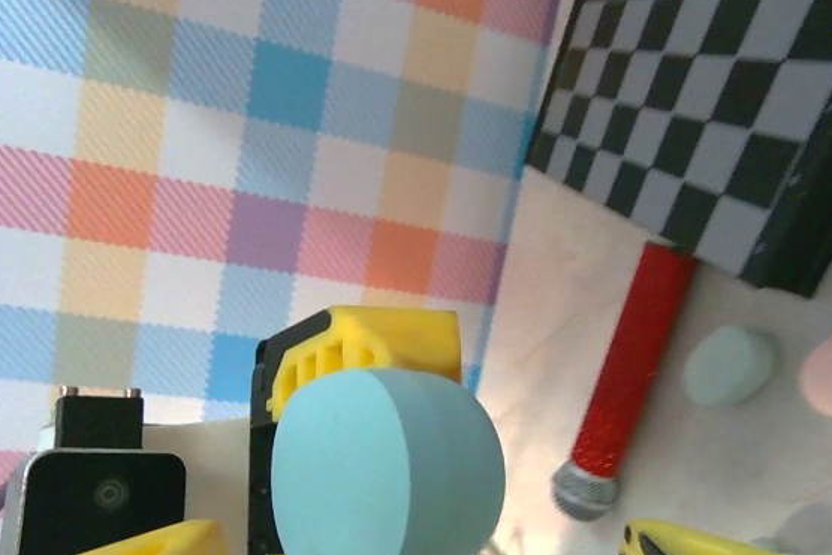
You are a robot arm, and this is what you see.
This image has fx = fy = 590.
(1) Is the teal case at (730, 364) narrow enough for gripper fingers that max out at 9 cm?
Solution: Yes.
(2) Which way does the teal case at (730, 364) need to move, left or right, to be horizontally centred in the photo?
Solution: Left.
